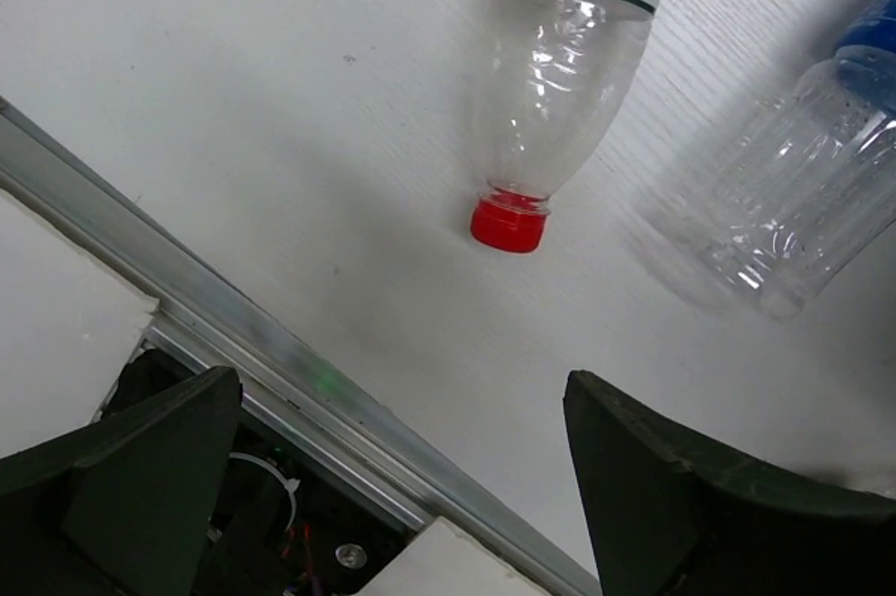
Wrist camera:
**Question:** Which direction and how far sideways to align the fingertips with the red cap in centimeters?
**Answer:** Right by 4.4cm

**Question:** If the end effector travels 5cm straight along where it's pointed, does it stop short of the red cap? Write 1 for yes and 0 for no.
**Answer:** 1

